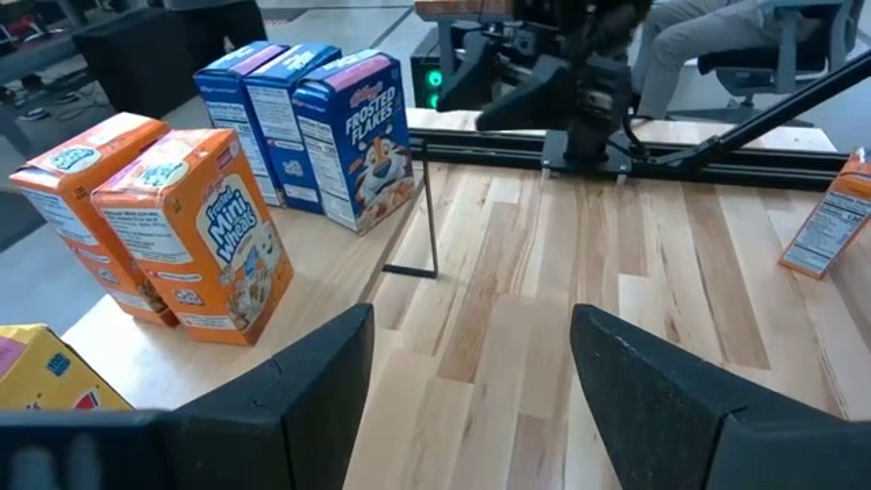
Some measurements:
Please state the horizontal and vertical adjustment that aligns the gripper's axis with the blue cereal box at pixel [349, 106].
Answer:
Left: 0.073 m / up: 0.044 m.
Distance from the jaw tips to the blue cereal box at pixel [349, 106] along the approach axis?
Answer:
0.225 m.
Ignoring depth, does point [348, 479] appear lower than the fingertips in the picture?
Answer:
Yes.
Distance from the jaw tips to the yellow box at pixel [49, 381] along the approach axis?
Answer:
0.032 m.
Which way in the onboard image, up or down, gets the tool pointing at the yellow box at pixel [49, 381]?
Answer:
Down.
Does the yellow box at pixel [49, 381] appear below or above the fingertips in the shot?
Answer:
Below.
